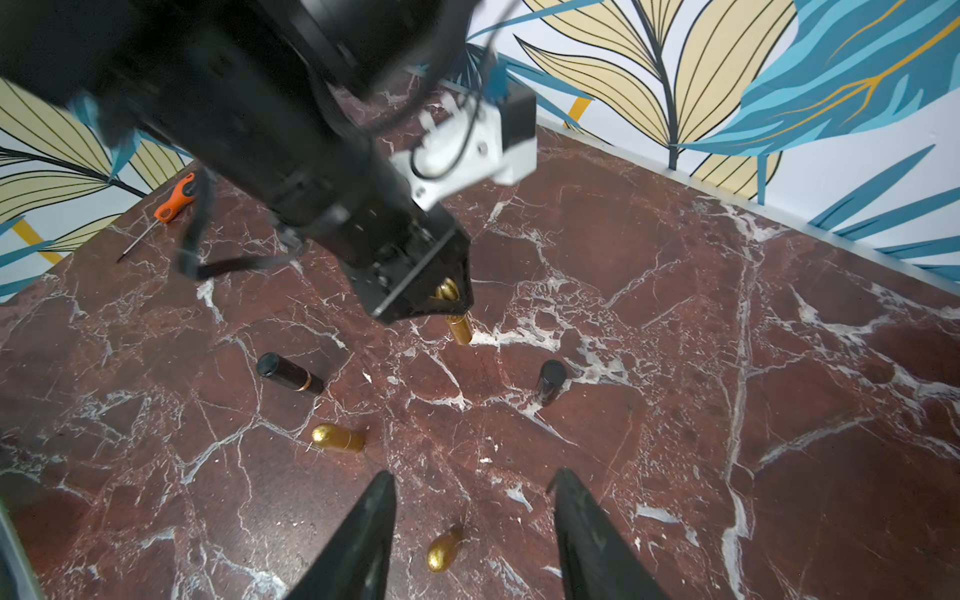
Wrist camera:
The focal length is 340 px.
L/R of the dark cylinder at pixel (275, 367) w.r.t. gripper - left
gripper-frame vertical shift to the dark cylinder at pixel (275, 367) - down by 8.9 cm
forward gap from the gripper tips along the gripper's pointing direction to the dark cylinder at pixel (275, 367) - 16.5 cm
